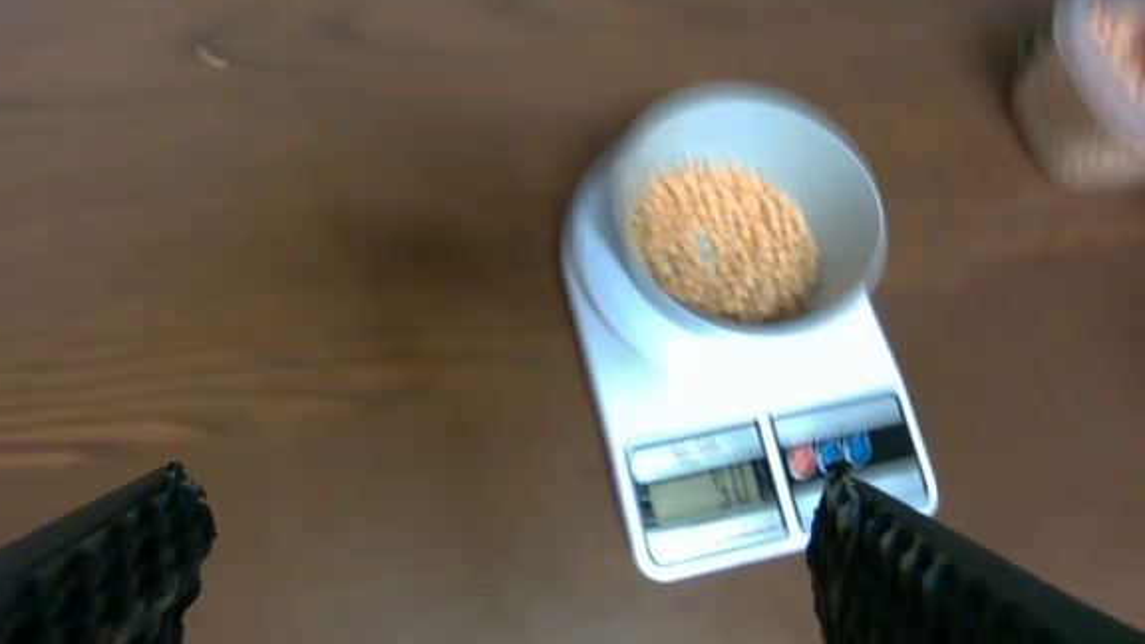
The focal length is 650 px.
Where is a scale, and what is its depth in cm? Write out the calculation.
Pixel: (740, 406)
Edges: (585, 358), (871, 289)
Apparent size = sqrt((871 - 585)^2 + (358 - 289)^2) = 294 px
True size ≈ 13.1 cm
Depth = focal length * true size / apparent size = 650 * 13.1 / 294 = 29.0 cm
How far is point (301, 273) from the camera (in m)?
0.357
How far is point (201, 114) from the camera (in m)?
0.394
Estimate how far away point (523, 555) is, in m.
0.308
